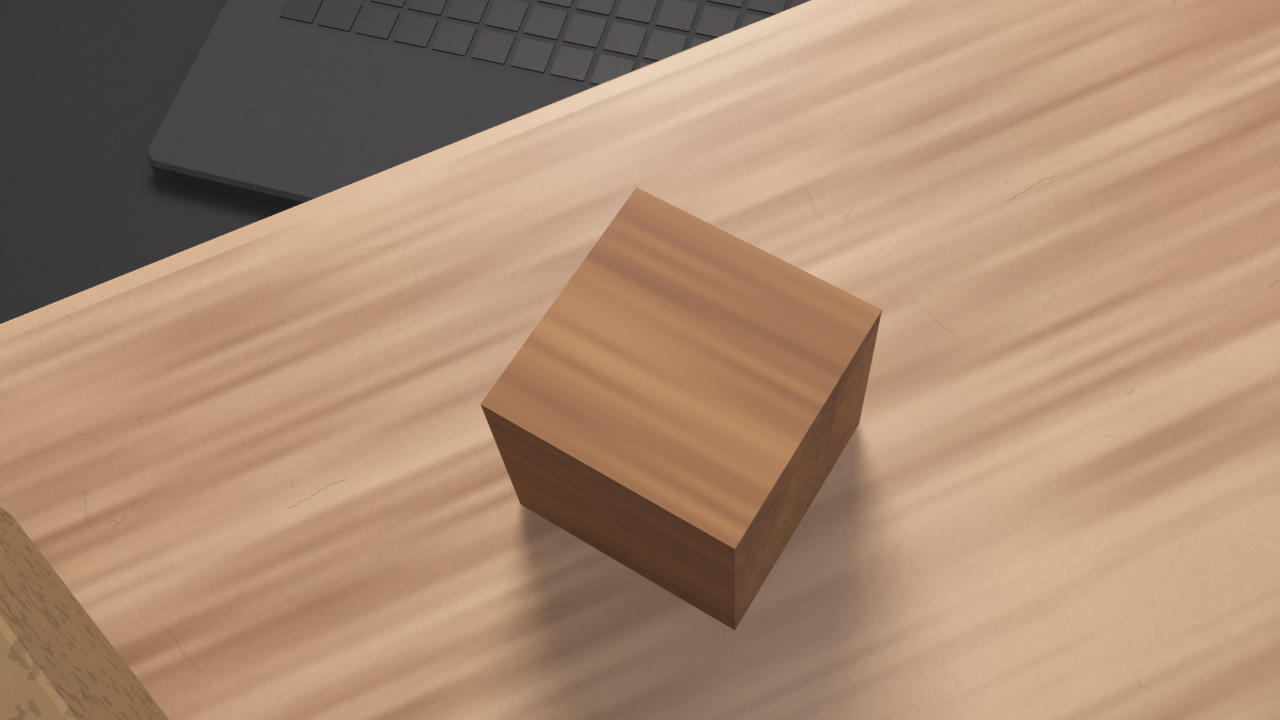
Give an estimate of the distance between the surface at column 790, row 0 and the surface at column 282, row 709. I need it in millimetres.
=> ~495 millimetres
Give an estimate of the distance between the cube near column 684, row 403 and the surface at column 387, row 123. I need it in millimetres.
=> ~466 millimetres
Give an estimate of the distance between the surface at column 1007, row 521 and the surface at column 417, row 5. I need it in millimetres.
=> ~498 millimetres
